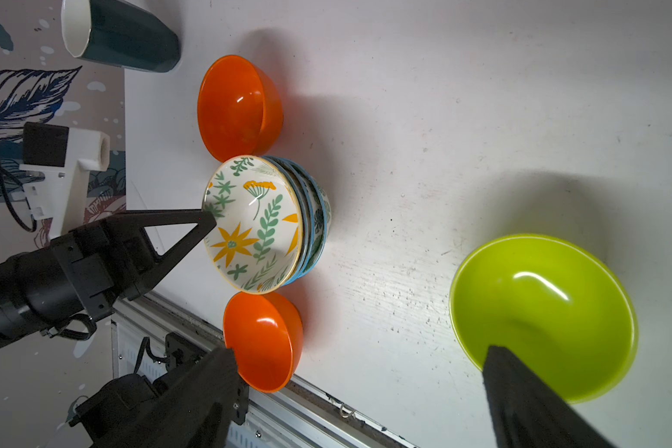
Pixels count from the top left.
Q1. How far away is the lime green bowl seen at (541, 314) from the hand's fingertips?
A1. Roughly 20.7 centimeters.

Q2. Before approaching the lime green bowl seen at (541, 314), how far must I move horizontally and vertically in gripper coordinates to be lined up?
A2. 14.7 centimeters right, 9.7 centimeters down.

